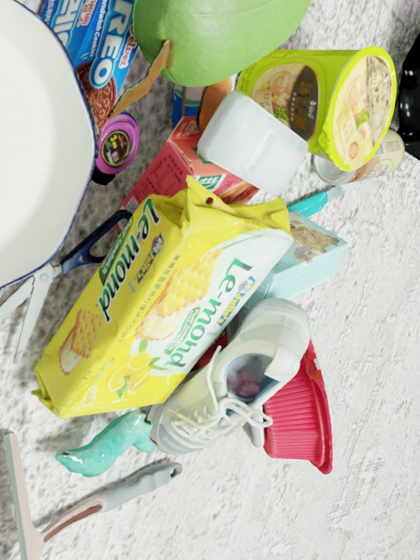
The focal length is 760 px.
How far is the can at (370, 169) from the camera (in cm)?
89.4
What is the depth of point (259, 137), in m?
0.607
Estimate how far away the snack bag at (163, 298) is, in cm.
66.1
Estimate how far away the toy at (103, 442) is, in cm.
72.6
